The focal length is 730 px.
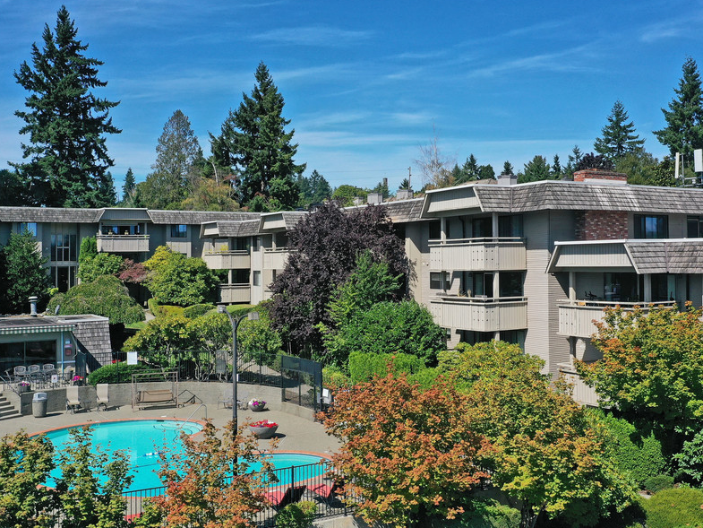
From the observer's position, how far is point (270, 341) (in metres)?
40.7

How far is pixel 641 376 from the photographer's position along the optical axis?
25.5 metres

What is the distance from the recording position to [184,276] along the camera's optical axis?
5541 centimetres

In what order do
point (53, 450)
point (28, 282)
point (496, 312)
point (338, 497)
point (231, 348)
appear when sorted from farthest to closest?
point (28, 282) > point (231, 348) > point (496, 312) > point (338, 497) > point (53, 450)

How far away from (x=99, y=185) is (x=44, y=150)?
644 centimetres

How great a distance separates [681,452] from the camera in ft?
87.5

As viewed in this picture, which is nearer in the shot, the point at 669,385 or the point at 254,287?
the point at 669,385

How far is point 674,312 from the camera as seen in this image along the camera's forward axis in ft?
87.8

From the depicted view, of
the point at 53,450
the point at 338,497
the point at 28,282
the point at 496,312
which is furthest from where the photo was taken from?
the point at 28,282

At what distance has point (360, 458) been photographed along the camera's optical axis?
2076cm

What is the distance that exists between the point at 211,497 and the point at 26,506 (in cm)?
417

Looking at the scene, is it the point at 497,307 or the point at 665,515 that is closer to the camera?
the point at 665,515

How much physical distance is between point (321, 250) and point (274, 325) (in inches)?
204

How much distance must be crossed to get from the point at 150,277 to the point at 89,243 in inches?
249

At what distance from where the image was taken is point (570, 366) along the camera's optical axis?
108 feet

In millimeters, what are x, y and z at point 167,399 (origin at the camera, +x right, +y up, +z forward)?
(-9672, -7140, 38798)

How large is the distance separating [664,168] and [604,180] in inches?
1758

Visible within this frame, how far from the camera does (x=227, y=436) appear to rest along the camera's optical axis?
782 inches

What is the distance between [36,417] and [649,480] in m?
27.8

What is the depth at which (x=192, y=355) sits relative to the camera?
135ft

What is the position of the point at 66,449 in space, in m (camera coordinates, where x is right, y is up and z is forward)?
(-7.12, -4.64, 18.47)

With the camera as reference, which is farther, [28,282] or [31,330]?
[28,282]

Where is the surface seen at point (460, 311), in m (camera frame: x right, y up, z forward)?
(5.29, -2.30, 35.14)
